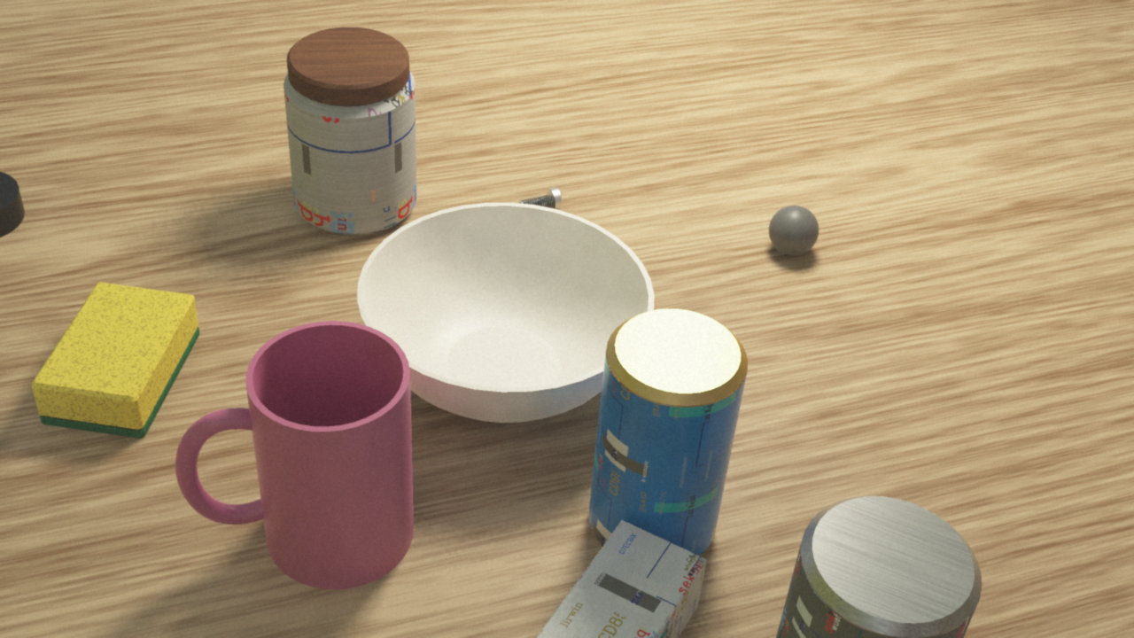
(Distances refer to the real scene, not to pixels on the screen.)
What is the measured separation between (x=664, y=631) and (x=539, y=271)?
0.273 meters

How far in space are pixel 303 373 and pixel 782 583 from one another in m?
0.260

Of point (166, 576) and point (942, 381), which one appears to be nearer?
point (166, 576)

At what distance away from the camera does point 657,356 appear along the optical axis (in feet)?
2.028

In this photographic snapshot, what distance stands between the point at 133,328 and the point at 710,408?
338 mm

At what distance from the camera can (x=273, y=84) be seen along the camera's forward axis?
3.302ft

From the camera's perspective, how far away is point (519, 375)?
776mm

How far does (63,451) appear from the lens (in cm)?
71.6

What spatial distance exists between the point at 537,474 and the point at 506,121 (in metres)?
0.349

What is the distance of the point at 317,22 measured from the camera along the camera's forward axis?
1.082 metres

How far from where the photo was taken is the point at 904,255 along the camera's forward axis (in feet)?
2.926

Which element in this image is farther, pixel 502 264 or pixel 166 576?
pixel 502 264

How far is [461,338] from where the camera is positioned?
2.614ft

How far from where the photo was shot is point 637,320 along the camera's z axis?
637 mm

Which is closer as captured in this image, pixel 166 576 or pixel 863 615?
pixel 863 615

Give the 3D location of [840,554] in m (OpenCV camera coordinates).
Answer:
(0.112, 0.096, 0.551)

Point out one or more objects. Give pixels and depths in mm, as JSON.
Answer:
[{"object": "jar", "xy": [351, 129], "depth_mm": 814}, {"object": "bowl", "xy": [503, 307], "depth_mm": 816}]

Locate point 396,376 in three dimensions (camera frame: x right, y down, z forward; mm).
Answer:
(-81, 27, 640)
